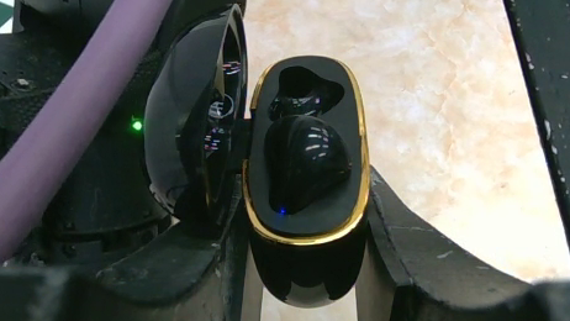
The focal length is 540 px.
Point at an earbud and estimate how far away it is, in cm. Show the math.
Location: (307, 158)
Edges: (304, 116), (312, 202)
Span in the image = √((312 - 304)² + (202 - 116)²) = 86 px
Real span ≈ 1.5 cm
Distance from the camera = focal length · real span / span in the image = 540 · 1.5 / 86 = 9.4 cm
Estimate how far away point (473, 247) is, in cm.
34.4
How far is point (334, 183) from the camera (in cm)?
9.1
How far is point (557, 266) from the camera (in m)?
0.330
